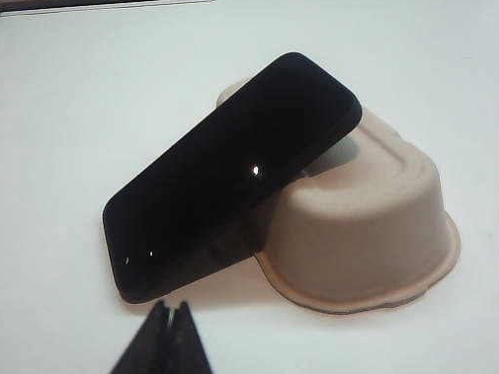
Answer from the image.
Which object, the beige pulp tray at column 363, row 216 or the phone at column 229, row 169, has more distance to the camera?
The phone.

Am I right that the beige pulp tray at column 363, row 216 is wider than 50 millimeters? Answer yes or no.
Yes.

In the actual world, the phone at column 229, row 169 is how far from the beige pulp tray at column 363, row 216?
approx 7.4 centimeters

